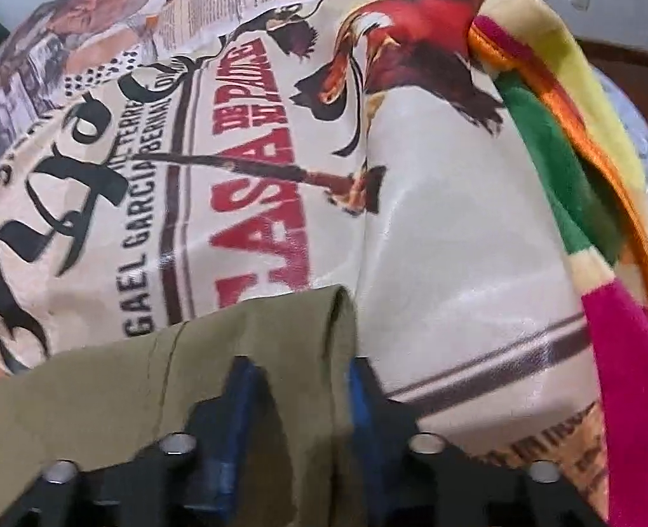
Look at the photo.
Depth reading at the striped fleece blanket? Roughly is fine. Say it as you would aloud. If it isn't there, say "null".
one hundred sixty-seven millimetres
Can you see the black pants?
no
From where this photo was taken, how far away is point (267, 520)? Roughly is fine. Say it as you would aloud.
ninety millimetres
